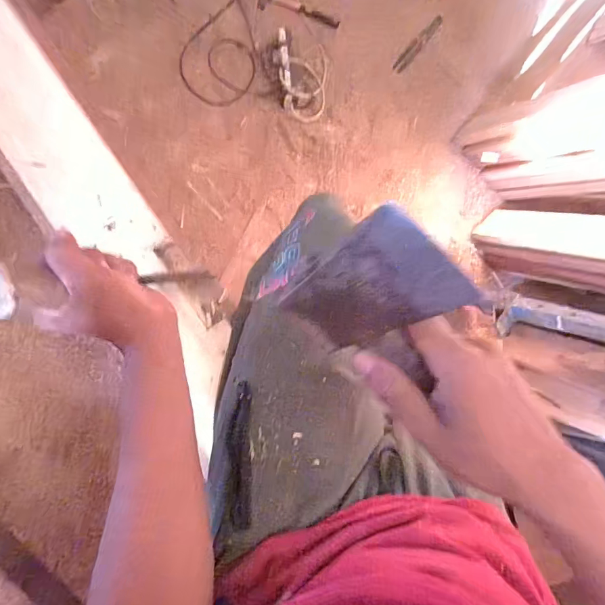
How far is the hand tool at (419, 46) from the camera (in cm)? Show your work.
Edge pixels: (442, 16), (395, 71)
Real span parallel to the image plane ≈ 24.1 cm
Apparent span = √((442 - 395)² + (71 - 16)²) = 72 px
Focal length ≈ 400 px
Depth = focal length · real span / apparent span = 400 · 24.1 / 72 = 133.9 cm
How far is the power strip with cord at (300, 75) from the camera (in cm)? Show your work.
Edge pixels: (280, 27), (314, 121)
Real span parallel to the image plane ≈ 31.6 cm
Apparent span = √((314 - 280)² + (121 - 27)²) = 100 px
Depth = focal length · real span / apparent span = 400 · 31.6 / 100 = 126.4 cm
